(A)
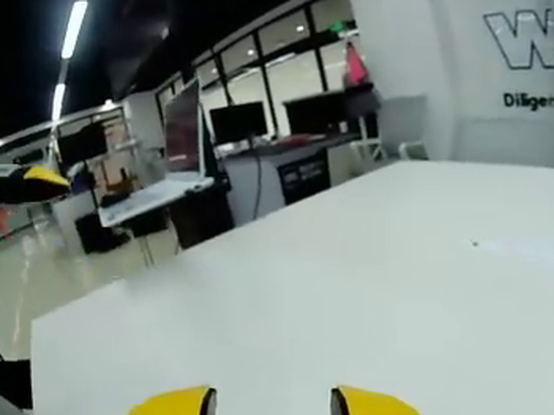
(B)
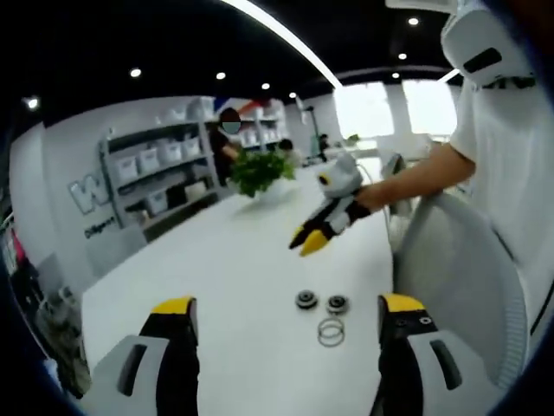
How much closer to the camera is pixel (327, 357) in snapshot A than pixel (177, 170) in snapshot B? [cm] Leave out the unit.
218.3
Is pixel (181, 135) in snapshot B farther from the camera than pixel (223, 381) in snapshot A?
Yes.
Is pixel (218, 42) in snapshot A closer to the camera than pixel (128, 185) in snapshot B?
No.
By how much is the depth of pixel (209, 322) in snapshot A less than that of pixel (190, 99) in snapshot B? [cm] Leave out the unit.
217.4
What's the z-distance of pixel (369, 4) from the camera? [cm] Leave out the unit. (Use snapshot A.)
205.0
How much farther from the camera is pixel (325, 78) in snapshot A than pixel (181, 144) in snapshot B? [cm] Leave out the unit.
134.2
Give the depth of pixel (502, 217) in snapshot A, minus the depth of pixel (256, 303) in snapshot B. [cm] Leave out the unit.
11.3
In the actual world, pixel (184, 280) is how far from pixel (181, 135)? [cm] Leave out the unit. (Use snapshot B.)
268.4
